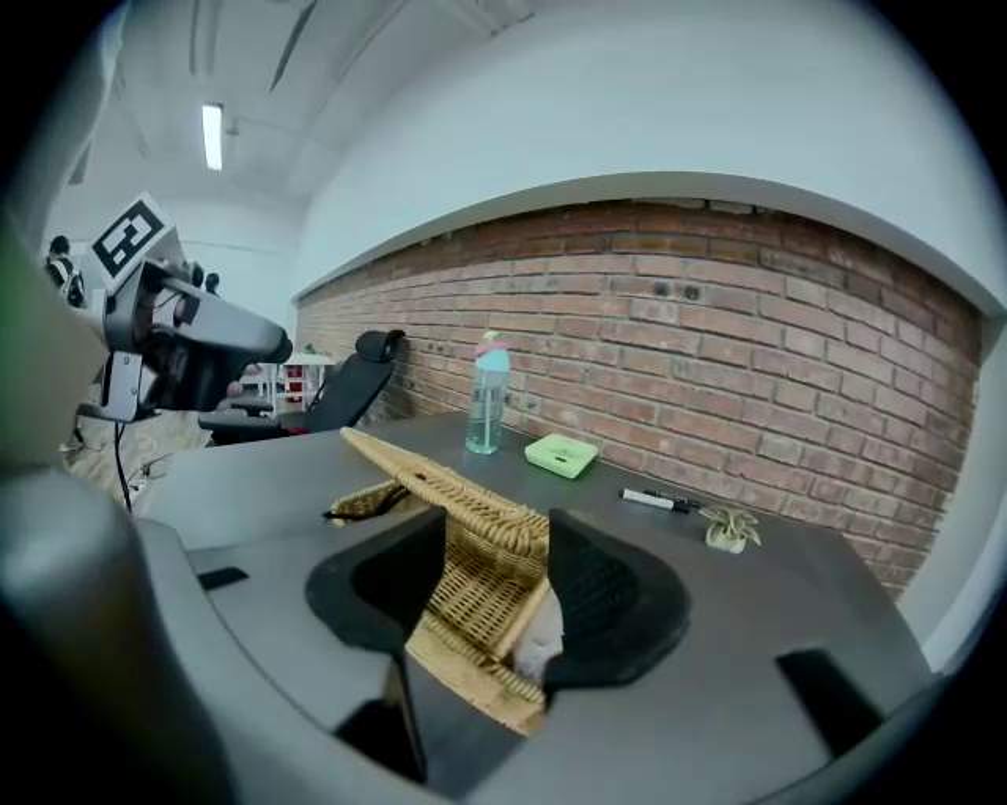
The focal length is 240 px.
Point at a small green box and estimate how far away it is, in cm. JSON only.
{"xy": [557, 453], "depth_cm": 52.1}
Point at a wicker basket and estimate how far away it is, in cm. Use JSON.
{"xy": [491, 591], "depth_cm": 20.0}
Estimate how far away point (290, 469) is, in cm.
32.9
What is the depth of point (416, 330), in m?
1.01
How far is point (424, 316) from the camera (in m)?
0.98
